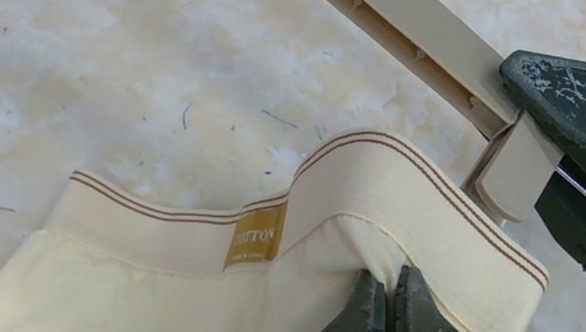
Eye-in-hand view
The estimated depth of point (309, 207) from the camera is 16.4 centimeters.
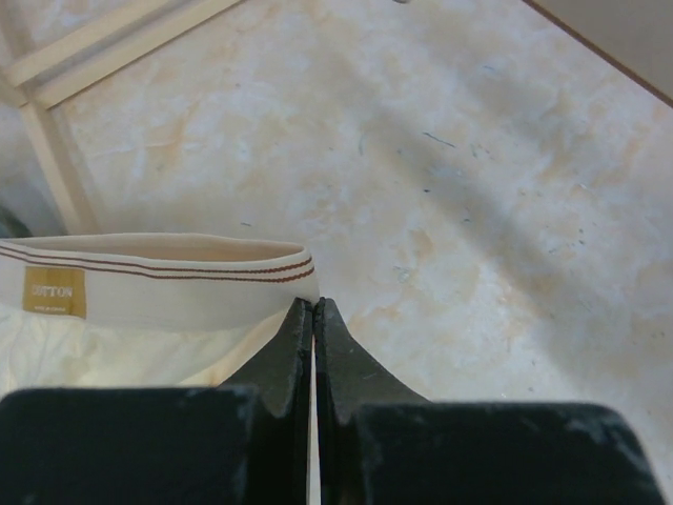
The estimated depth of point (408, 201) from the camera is 32.6 centimeters.
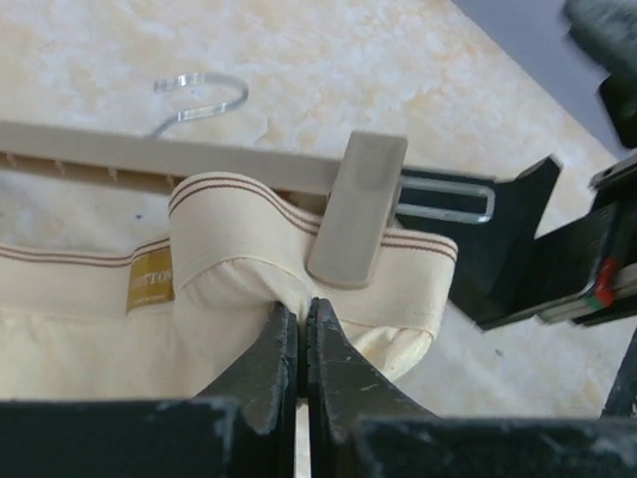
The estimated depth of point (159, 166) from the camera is 20.4 centimeters.
